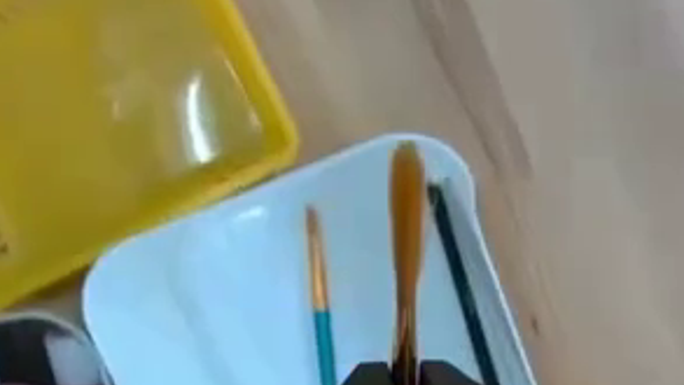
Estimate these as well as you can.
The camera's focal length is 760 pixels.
Tell me the distance between the camera and the yellow basket at (x=36, y=82). Roughly is fine. Spell it out.
=> thirty-three centimetres
Please determine how far apart the blue-handled brush at (x=320, y=316) and the white tray at (x=236, y=330) are. Roughly is fine. Spell it out.
=> four centimetres
How far away from the viewer does the blue-handled brush at (x=320, y=316) sit? Roughly is fine. Spell it out.
=> thirty-three centimetres
How far is it from the yellow basket at (x=36, y=82) over to pixel (x=507, y=213)? Roughly is fine. Spell it out.
=> twenty-one centimetres
